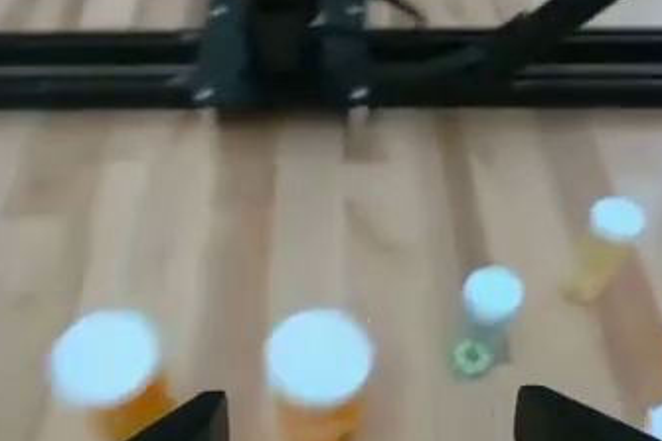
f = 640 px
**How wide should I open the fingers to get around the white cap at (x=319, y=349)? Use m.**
about 0.045 m

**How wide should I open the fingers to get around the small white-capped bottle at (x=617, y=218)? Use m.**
about 0.024 m

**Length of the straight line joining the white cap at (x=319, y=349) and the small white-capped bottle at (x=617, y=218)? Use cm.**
about 17.1 cm

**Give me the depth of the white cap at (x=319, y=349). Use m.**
about 0.270 m

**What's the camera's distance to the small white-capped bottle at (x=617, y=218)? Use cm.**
about 32.0 cm

